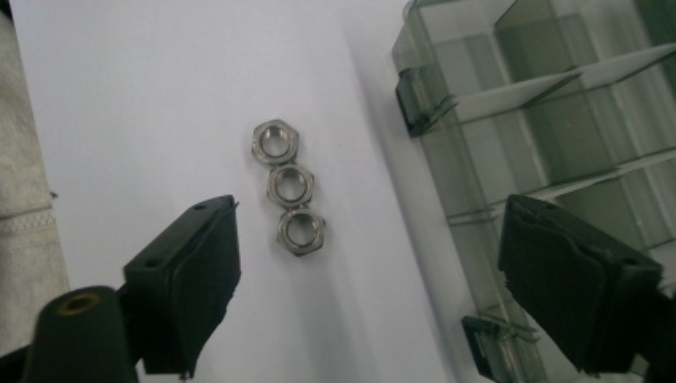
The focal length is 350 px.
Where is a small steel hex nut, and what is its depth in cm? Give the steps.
Position in the image: (292, 171)
Edge pixels: (268, 186), (313, 186)
Size in pixels = 313 - 268 = 45 px
Physical size ≈ 2.0 cm
Depth = focal length · physical size / size in pixels = 350 · 2.0 / 45 = 15.6 cm
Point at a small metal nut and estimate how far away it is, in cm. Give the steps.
Position in the image: (275, 128)
Edge pixels: (252, 142), (297, 142)
Size in pixels = 297 - 252 = 45 px
Physical size ≈ 2.0 cm
Depth = focal length · physical size / size in pixels = 350 · 2.0 / 45 = 15.6 cm
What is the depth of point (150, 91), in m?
0.167
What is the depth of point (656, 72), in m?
0.196
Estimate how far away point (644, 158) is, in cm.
18.8
